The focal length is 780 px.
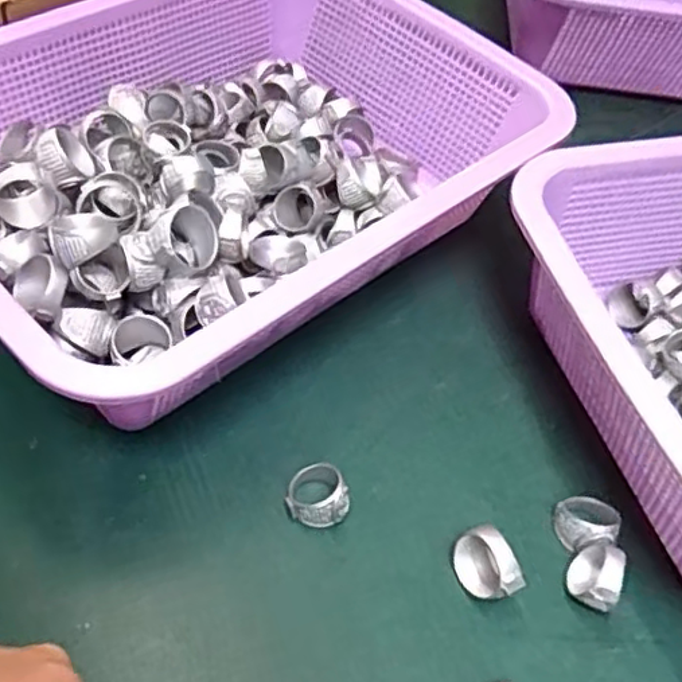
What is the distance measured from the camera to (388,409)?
0.367 m

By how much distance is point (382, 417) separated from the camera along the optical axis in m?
0.363

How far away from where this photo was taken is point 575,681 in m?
0.302

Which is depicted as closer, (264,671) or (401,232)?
(264,671)

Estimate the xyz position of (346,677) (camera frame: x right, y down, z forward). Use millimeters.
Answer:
(1, 125, 289)

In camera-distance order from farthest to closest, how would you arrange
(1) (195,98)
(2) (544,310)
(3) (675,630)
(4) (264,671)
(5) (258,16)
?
(5) (258,16), (1) (195,98), (2) (544,310), (3) (675,630), (4) (264,671)

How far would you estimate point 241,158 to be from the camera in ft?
1.249

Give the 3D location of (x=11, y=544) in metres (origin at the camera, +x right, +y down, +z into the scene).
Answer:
(-0.131, 0.081, 0.297)

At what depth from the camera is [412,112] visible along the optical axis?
0.474 metres

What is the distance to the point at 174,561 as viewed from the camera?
0.306m

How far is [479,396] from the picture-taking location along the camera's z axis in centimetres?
38.2

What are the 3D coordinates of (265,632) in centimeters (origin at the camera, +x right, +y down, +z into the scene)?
(-2.9, 11.1, 29.4)

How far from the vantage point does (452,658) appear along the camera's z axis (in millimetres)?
300

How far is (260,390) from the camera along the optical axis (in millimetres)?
362

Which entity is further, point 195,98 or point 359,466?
point 195,98

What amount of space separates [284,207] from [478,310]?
0.115 m

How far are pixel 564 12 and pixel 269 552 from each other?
15.08 inches

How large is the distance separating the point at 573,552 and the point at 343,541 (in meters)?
0.095

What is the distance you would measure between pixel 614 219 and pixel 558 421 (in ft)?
0.349

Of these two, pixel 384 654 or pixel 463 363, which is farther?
pixel 463 363

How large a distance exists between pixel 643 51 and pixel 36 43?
0.381 meters

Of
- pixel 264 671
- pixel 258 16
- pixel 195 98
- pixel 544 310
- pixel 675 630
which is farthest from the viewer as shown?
pixel 258 16

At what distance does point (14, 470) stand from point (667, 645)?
10.72 inches
